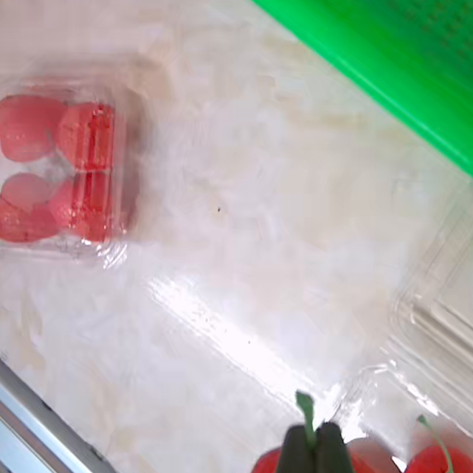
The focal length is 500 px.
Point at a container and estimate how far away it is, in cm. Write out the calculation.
Position in the image: (55, 148)
Edge pixels: (48, 257), (64, 72)
Span in pixels = √((64 − 48)² + (257 − 72)²) = 186 px
Physical span ≈ 11.8 cm
Depth = focal length × physical span ÷ span in pixels = 500 × 11.8 ÷ 186 = 31.7 cm
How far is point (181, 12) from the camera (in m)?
0.325
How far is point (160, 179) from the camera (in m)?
0.319
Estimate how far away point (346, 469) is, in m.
0.082
